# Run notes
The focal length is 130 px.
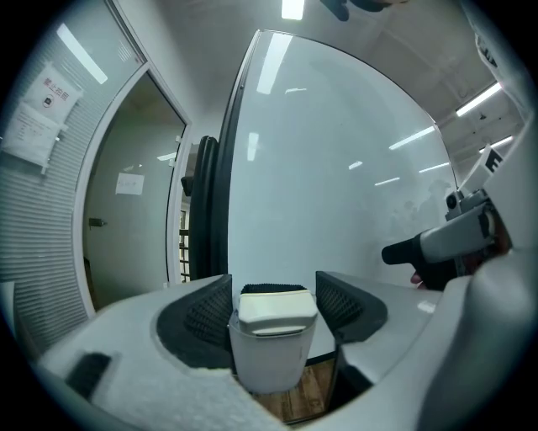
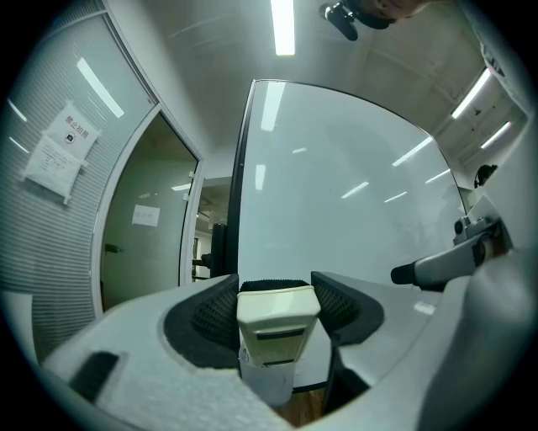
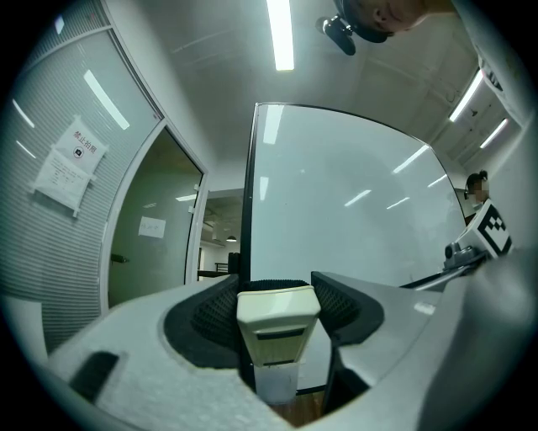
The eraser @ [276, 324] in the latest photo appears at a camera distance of 0.059 metres.
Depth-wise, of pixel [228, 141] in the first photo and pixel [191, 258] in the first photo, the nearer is pixel [191, 258] in the first photo.
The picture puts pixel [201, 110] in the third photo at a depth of 1.413 metres.
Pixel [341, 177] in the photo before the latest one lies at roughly 0.234 metres from the camera.
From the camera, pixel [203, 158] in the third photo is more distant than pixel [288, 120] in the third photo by 1.234 metres.
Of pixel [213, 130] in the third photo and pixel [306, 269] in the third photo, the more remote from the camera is pixel [213, 130] in the third photo.
